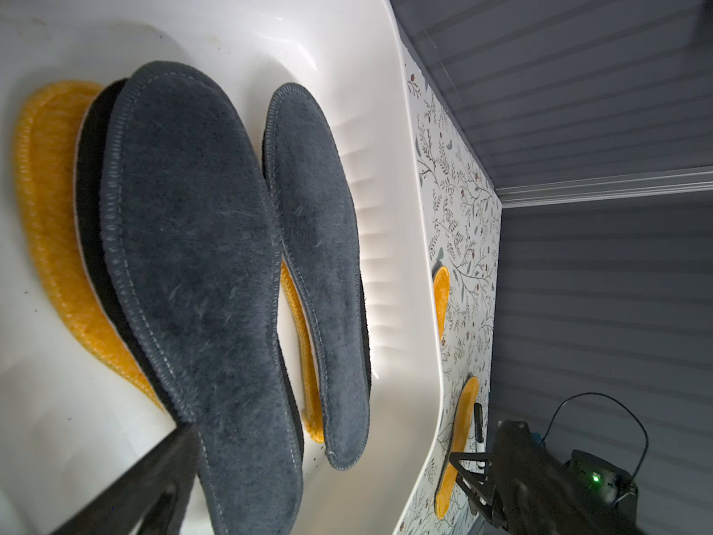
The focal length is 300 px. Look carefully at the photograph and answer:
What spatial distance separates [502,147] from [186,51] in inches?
24.57

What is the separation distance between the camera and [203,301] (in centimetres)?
13.9

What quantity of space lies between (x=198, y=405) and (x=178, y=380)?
0.02m

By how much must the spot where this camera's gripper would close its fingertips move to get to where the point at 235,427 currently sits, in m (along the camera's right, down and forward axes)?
(-0.059, 0.026, 0.056)

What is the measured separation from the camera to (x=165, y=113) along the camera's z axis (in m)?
0.13

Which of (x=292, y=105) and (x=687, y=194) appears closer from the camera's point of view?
(x=292, y=105)

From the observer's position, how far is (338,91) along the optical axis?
0.763 ft

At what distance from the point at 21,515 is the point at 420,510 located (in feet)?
1.51

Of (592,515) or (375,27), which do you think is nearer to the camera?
(592,515)

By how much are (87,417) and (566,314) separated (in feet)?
2.74

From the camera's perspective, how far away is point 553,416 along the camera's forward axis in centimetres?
68.7

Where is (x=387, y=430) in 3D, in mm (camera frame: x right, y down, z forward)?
(29, 145, 287)

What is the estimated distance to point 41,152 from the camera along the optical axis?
0.11 metres

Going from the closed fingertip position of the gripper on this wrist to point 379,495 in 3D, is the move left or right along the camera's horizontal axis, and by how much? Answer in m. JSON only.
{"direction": "right", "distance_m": 0.022}

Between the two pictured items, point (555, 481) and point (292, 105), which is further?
point (292, 105)

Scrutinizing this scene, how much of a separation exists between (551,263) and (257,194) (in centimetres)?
78.3

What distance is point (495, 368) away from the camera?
2.524 ft

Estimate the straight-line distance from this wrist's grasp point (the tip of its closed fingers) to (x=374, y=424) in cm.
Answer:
21.8

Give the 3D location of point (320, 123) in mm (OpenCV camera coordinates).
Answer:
(-26, -96, 213)

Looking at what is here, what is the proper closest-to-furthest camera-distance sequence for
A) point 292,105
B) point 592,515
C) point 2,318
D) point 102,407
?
point 592,515 < point 2,318 < point 102,407 < point 292,105

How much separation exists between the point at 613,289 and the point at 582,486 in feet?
2.56

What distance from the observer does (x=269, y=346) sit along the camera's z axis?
16.8cm

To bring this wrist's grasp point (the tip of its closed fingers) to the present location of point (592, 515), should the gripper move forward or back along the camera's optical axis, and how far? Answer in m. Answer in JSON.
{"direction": "back", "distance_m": 0.032}

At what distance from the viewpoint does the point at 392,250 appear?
0.865ft

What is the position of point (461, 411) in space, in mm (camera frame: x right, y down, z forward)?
(189, 246, 555)

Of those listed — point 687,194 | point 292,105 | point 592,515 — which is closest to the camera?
point 592,515

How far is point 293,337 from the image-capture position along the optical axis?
22.4cm
